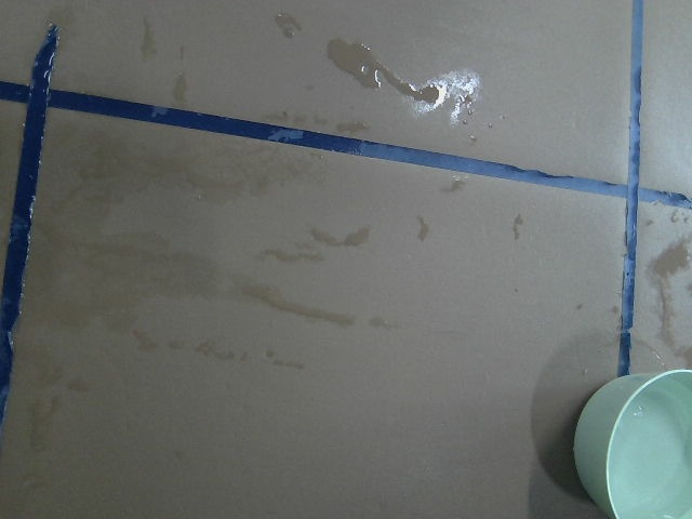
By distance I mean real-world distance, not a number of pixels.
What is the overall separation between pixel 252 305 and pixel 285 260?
0.111ft

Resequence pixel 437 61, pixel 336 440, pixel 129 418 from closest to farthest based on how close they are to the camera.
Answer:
1. pixel 129 418
2. pixel 336 440
3. pixel 437 61

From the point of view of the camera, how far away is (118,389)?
0.279 meters

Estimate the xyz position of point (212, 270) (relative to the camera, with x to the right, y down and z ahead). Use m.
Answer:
(-0.079, 0.005, 0.295)

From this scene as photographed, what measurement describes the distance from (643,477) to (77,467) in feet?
1.219

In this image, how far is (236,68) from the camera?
11.96 inches

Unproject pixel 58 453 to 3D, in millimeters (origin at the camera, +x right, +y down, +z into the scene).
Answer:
(-155, 103, 270)

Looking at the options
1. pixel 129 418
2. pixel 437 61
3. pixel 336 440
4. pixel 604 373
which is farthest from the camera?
pixel 604 373

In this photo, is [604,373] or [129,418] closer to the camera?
[129,418]

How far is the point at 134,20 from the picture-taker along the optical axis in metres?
0.290

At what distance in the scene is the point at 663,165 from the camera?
38.3 cm

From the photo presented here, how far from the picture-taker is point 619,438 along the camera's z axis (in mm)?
356

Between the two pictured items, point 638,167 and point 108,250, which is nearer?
point 108,250

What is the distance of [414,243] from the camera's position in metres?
0.328

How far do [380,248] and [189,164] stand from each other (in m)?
0.126

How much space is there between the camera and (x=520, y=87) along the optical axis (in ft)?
1.160

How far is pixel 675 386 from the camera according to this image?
352 millimetres

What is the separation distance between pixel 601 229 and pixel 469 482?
0.662 feet

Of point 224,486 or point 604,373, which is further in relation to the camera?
point 604,373

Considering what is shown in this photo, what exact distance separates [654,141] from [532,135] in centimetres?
10.7

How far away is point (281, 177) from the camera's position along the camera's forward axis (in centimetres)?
30.8

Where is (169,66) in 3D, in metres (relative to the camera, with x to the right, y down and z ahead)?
(-0.104, -0.115, 0.294)

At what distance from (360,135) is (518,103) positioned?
12.0cm
